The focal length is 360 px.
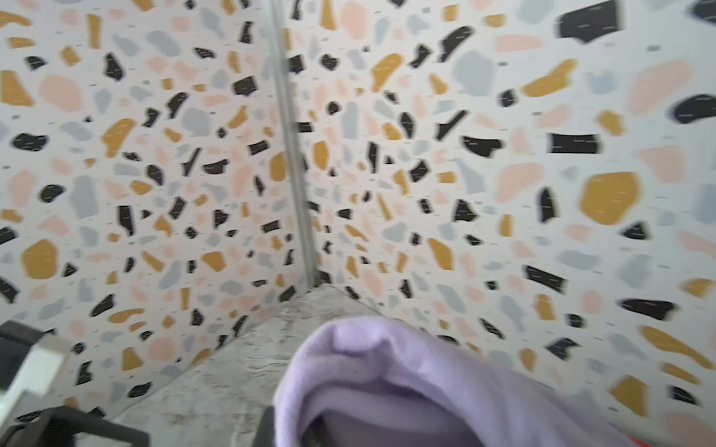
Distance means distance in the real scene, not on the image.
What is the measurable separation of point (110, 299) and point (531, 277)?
726 mm

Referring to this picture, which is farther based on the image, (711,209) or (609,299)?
(609,299)

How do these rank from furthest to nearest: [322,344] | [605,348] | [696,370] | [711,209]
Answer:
[605,348], [696,370], [711,209], [322,344]

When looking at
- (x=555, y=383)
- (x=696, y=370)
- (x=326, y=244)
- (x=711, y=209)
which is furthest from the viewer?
(x=326, y=244)

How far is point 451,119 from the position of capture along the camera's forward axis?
0.57 m

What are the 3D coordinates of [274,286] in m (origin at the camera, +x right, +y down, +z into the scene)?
(-0.221, 0.154, 0.898)

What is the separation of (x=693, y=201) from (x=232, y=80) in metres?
0.70

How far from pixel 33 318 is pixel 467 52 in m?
0.80

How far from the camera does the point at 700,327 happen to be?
1.556 ft

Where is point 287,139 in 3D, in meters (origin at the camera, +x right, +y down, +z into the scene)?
(-0.171, -0.185, 0.817)

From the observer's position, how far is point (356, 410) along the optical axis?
0.333 feet

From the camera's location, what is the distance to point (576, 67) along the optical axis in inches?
17.98

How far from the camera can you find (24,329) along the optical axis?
197 millimetres

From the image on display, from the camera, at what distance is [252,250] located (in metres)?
0.83

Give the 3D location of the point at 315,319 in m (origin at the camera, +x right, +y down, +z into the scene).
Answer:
(-0.103, 0.207, 0.815)

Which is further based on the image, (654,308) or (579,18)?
(654,308)

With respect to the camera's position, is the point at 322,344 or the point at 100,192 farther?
the point at 100,192

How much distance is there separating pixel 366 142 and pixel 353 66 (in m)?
0.13

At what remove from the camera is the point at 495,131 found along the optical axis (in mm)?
539

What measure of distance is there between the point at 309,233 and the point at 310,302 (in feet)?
0.54

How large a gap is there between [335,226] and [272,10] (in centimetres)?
45.5

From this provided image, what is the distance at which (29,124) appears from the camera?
475 millimetres

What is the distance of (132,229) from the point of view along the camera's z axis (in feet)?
2.03
